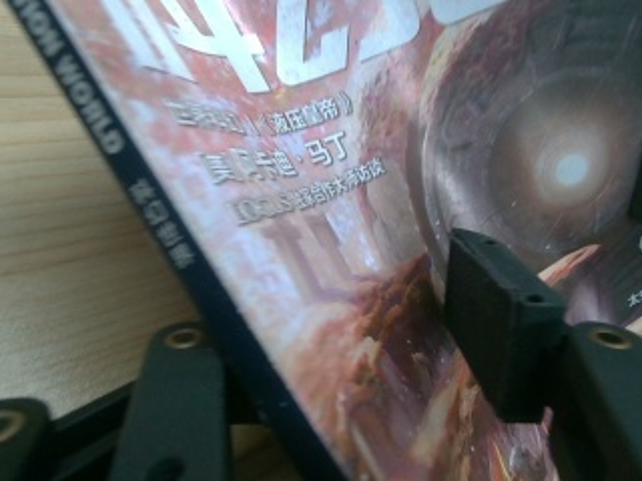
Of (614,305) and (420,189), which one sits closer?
(420,189)

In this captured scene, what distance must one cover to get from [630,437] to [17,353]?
120 millimetres

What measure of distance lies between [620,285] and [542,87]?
65 mm

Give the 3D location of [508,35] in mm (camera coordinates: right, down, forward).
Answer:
(50, -55, 116)

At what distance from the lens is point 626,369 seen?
0.060m

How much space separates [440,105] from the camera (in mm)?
108

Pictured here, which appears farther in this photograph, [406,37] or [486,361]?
[406,37]

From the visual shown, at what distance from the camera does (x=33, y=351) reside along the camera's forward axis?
0.104 m

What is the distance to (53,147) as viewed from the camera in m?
0.135

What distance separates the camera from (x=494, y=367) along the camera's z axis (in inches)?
2.93

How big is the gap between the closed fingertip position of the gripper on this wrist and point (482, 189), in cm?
4.1

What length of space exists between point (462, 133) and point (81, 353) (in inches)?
4.41

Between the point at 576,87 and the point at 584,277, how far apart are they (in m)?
0.054

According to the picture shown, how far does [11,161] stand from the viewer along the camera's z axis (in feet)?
0.419

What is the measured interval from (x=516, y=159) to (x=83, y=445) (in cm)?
11.8

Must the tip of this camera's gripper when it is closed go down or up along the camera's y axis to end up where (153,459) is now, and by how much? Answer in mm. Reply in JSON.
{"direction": "down", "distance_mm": 19}

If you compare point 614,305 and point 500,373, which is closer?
point 500,373

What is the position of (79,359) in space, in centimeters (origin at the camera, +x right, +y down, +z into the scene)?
(-6.0, 3.0, 10.7)

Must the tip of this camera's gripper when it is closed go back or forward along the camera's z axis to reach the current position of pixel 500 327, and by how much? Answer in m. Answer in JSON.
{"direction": "back", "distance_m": 0.041}

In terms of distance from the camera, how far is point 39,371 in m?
0.103

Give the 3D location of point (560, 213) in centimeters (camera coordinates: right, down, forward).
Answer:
(6.9, -0.8, 12.4)

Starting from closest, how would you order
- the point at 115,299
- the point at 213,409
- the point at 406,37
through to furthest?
the point at 213,409, the point at 406,37, the point at 115,299

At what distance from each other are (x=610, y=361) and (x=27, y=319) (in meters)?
0.123

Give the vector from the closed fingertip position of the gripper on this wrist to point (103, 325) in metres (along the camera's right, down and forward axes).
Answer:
(-0.068, 0.015, 0.001)

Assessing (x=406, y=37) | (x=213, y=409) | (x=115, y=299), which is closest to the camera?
(x=213, y=409)

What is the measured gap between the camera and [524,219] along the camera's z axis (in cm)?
12.4

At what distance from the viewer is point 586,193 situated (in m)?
0.124
